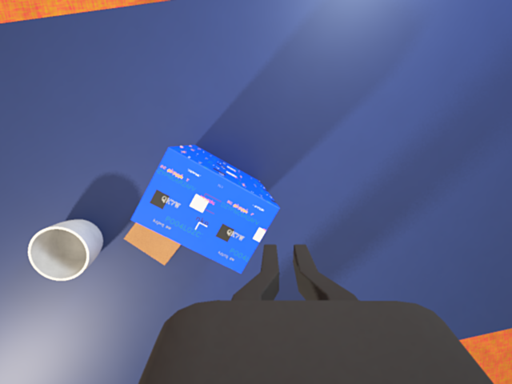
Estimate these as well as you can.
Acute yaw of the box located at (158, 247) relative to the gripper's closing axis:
39°
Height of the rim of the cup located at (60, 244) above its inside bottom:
56 millimetres
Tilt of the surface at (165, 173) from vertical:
90°
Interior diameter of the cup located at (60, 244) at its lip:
81 millimetres
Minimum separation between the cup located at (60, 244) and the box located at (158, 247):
36 millimetres
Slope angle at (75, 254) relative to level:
0°
